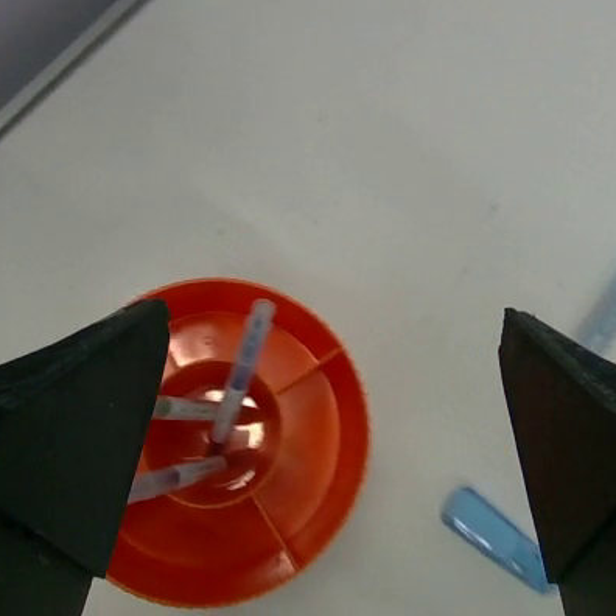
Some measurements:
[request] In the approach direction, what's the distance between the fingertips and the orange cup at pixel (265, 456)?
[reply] 2.6 cm.
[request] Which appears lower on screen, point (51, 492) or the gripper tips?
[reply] Point (51, 492).
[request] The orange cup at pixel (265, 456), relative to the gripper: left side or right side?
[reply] Left.
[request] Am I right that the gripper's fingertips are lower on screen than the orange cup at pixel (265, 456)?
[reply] No.
